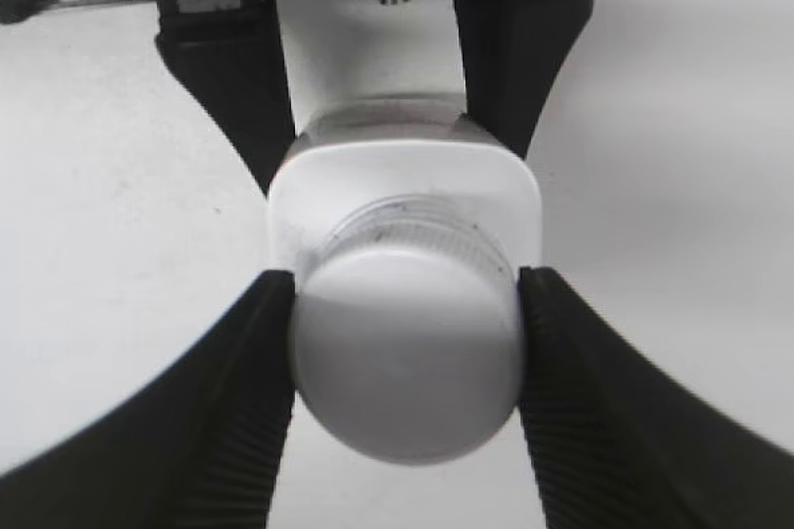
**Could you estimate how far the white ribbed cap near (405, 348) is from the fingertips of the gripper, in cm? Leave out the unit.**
2.7

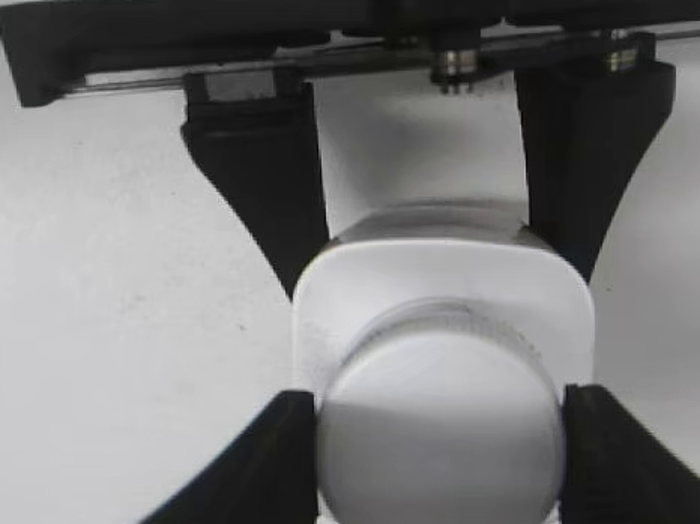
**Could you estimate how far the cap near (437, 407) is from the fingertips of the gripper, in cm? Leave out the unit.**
2.3

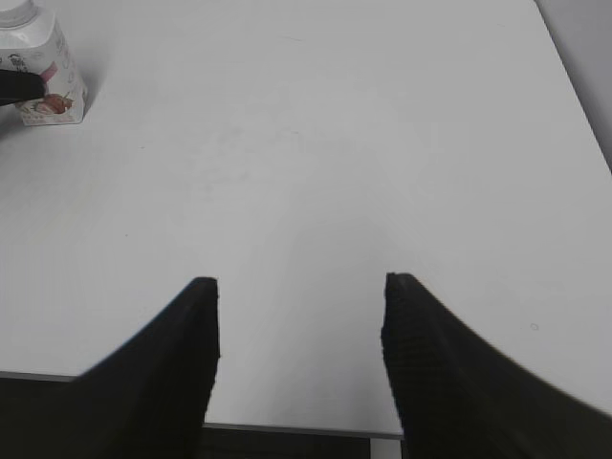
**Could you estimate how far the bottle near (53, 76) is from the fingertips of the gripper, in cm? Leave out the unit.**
37.9

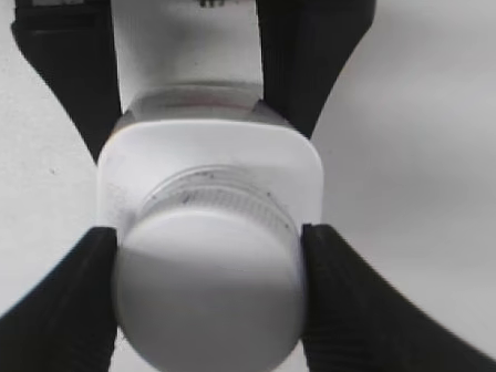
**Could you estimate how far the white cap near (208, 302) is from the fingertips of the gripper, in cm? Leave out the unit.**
2.7

